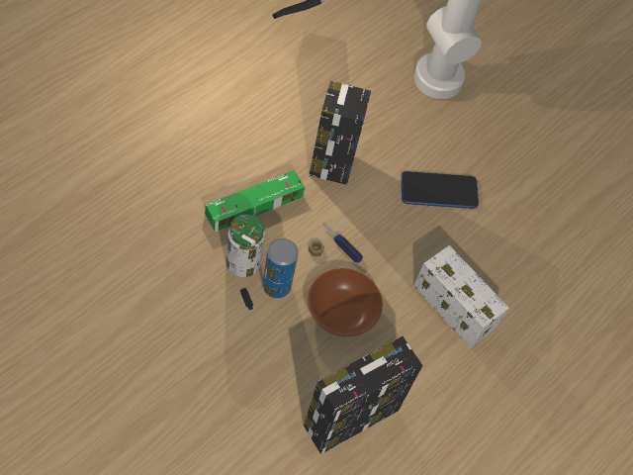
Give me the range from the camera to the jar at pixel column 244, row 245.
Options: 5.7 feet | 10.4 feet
5.7 feet

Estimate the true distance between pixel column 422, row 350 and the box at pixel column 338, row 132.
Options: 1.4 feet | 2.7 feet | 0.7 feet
1.4 feet

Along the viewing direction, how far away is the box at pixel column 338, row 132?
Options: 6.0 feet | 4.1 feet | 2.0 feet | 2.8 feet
6.0 feet

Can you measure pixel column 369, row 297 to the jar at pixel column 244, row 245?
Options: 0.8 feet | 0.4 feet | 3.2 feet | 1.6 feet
0.8 feet

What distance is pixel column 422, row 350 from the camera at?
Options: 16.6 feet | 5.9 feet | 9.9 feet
5.9 feet

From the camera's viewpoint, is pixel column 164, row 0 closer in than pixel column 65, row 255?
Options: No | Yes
No

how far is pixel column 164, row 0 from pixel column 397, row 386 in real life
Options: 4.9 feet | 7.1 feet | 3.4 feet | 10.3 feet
3.4 feet

